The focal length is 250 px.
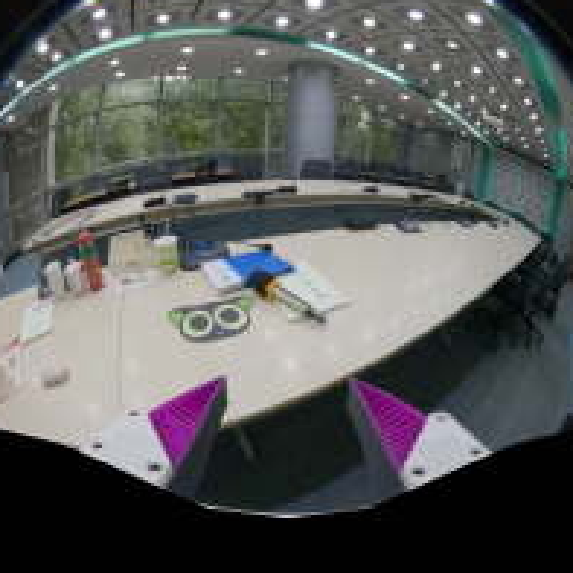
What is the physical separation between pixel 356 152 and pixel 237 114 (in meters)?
3.826

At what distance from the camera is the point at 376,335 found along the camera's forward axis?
660mm

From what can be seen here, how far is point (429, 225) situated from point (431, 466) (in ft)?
7.111

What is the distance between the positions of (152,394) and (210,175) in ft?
10.264

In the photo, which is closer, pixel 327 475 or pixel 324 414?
pixel 327 475

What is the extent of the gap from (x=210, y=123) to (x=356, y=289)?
5.600 m

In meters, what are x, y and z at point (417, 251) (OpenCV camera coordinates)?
(0.715, -0.192, 1.257)

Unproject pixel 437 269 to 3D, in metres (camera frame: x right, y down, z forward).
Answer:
(0.738, -0.086, 1.086)

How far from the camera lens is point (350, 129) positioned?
626.6 cm

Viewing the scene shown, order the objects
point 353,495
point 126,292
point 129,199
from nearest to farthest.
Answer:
point 126,292 < point 353,495 < point 129,199

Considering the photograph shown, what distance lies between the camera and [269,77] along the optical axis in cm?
424.6

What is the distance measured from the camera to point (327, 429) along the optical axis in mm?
1174

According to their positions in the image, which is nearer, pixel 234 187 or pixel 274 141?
pixel 234 187

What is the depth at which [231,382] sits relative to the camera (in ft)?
1.657

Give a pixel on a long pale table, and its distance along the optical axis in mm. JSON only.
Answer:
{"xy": [399, 277], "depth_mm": 971}

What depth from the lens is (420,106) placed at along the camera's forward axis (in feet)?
16.031

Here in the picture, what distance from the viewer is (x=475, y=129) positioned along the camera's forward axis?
5002 mm

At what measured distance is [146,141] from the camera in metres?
4.046
